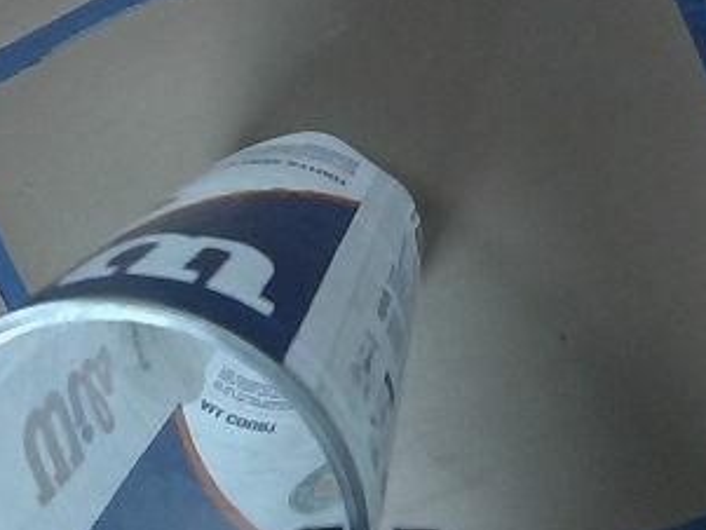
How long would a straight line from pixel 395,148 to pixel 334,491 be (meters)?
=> 0.152 meters
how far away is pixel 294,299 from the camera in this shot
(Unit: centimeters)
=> 18.3 centimeters
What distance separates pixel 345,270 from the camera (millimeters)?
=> 206 millimeters
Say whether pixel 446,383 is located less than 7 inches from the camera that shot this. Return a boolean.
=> false
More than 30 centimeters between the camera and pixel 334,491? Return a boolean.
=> false
